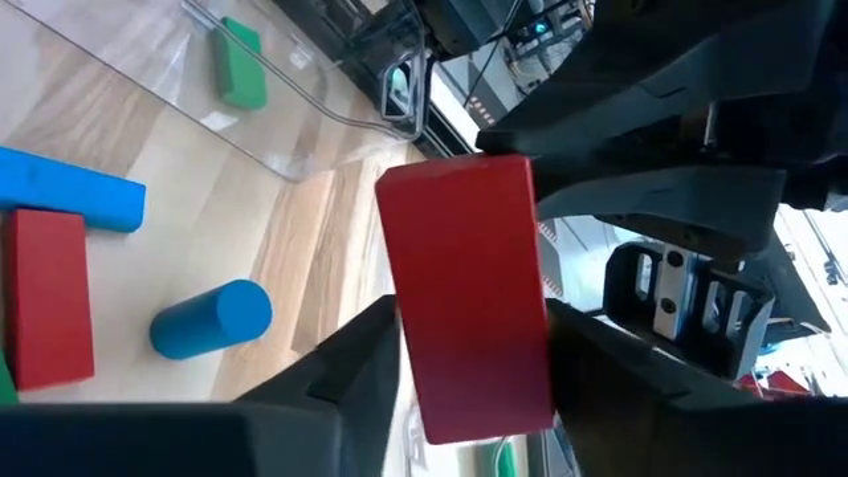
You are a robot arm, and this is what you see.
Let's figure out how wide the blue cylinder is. About 27 mm across.
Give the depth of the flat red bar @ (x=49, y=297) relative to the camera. Close to 178 mm.
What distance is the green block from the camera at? 284 mm.
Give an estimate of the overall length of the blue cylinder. Roughly 66 mm.
